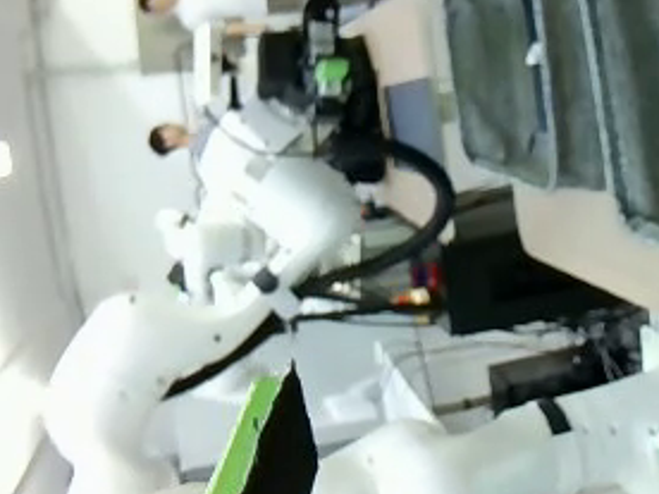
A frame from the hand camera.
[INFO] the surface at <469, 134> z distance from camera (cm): 96
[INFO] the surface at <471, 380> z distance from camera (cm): 315
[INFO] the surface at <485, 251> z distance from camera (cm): 196
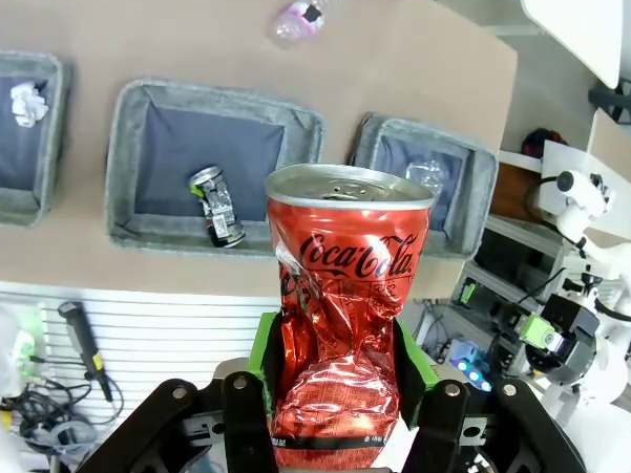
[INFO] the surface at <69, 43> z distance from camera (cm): 40
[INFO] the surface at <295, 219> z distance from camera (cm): 11
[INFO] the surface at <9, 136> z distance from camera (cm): 40
